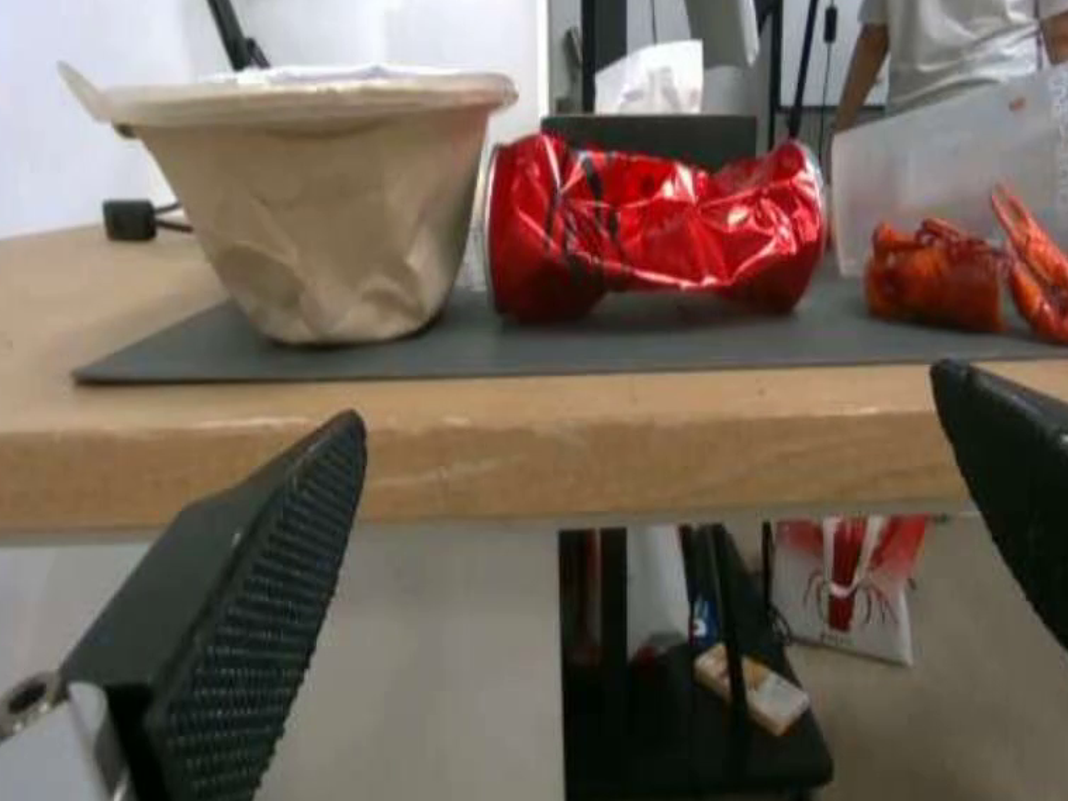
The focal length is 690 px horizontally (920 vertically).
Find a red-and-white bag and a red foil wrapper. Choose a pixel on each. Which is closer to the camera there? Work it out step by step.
Red-and-white bag: pixel (842, 569), depth ≈ 138.3 cm
Red foil wrapper: pixel (588, 224), depth ≈ 27.1 cm
Compare the depths: 27.1 < 138.3
Closer: red foil wrapper
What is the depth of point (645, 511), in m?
0.198
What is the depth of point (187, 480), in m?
0.186
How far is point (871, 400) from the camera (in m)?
0.197
